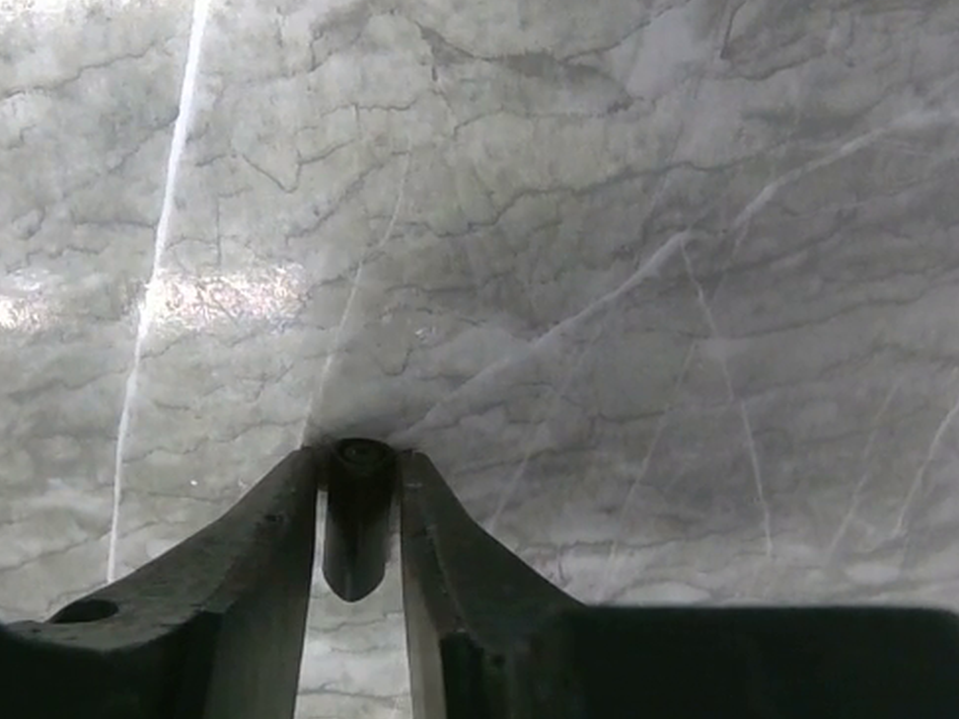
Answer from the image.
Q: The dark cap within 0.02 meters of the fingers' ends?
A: Yes
